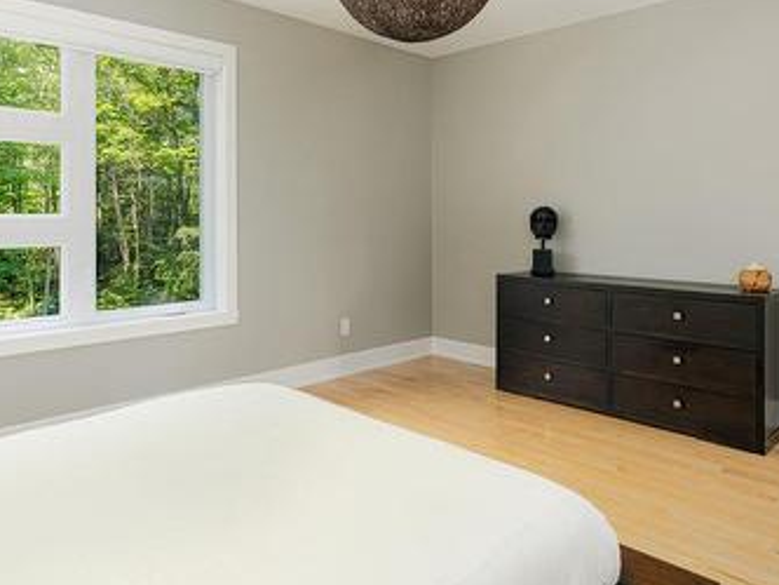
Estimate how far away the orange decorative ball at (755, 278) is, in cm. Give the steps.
Endpoints: (737, 279), (772, 279)
Actual size ≈ 18.2 cm
Apparent size = 772 - 737 = 35 px
Focal length ≈ 620 px
Distance = focal length · actual size / apparent size = 620 · 18.2 / 35 = 322.4 cm
